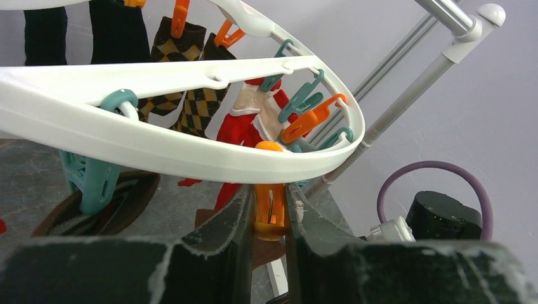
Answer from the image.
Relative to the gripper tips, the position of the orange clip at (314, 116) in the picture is higher.
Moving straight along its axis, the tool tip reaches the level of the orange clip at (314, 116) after 4.1 inches.
